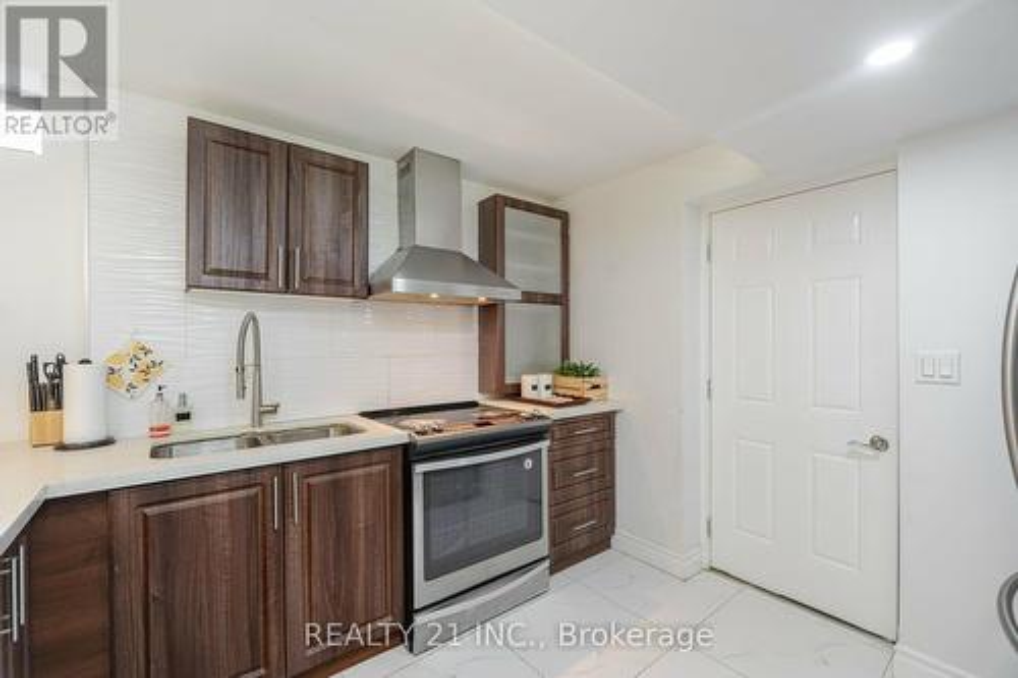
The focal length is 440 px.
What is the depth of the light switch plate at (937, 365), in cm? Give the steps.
Endpoints: (914, 368), (960, 368)
Real size ~ 16.9 cm
Size in the image = 960 - 914 = 46 px
Distance from the camera = focal length * real size / size in the image = 440 * 16.9 / 46 = 161.7 cm
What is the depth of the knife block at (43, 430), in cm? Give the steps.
Endpoints: (46, 410), (46, 446)
Real size ~ 13.3 cm
Size in the image = 446 - 410 = 36 px
Distance from the camera = focal length * real size / size in the image = 440 * 13.3 / 36 = 162.6 cm
